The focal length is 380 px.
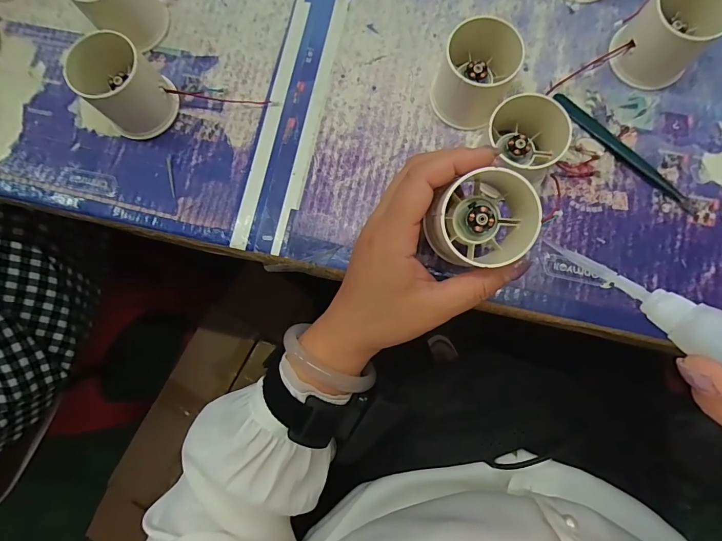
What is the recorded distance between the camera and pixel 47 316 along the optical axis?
1.486 feet

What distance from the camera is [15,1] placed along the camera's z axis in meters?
0.33

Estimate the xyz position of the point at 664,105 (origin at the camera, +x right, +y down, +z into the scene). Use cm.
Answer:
(22.8, -12.4, 28.8)

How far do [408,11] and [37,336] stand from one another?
511 millimetres

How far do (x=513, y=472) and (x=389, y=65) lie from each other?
325 millimetres

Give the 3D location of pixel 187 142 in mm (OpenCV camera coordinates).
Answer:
(-135, -101, 299)

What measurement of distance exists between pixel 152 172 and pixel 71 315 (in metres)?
0.30

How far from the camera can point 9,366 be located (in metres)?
0.41

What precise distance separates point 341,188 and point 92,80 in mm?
192

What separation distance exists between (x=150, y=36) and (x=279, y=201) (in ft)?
0.58

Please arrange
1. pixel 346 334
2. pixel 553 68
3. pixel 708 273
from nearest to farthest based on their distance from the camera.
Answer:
pixel 346 334
pixel 708 273
pixel 553 68

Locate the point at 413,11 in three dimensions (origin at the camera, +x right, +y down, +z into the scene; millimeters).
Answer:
(42, -209, 309)

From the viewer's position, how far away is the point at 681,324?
0.16 m

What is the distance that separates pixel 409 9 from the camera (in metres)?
0.31

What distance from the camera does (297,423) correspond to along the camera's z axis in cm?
25.3

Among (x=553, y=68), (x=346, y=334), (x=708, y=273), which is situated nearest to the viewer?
(x=346, y=334)

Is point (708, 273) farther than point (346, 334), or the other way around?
point (708, 273)

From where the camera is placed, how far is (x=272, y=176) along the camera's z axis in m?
0.29

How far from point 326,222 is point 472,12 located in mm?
207

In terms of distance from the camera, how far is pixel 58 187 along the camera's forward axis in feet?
0.97

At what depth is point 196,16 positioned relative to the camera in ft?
1.03

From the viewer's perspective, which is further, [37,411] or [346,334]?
[37,411]

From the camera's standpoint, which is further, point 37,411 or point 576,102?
point 37,411
